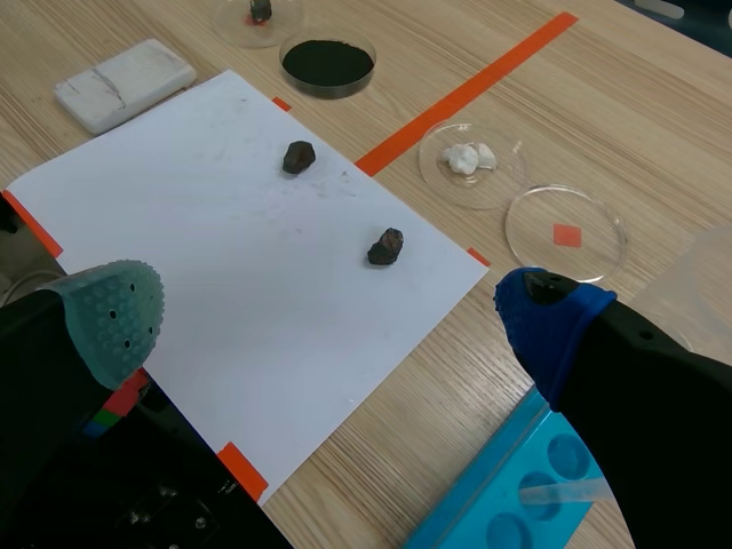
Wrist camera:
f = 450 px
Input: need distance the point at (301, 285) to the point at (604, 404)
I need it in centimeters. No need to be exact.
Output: Around 25 centimeters.
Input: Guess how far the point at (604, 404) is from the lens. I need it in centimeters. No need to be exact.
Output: Depth: 8 centimeters.
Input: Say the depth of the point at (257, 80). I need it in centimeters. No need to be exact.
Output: Close to 41 centimeters.
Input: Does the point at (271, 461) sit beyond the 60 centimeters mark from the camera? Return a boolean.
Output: False
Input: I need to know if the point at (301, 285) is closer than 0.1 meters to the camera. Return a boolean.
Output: False
